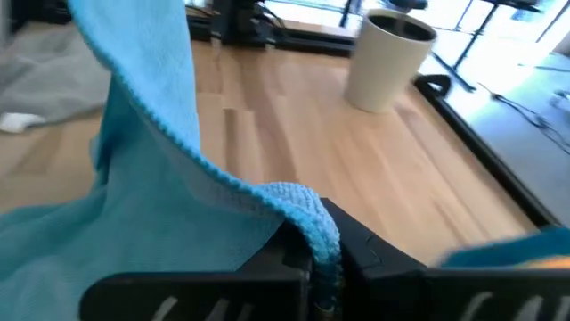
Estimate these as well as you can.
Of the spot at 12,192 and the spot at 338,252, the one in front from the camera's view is the spot at 338,252.
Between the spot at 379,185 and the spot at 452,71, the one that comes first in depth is the spot at 379,185.
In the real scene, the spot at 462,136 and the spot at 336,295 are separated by 541 mm, point to point.
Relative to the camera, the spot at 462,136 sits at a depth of 516 mm.
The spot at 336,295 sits 74 mm from the camera.
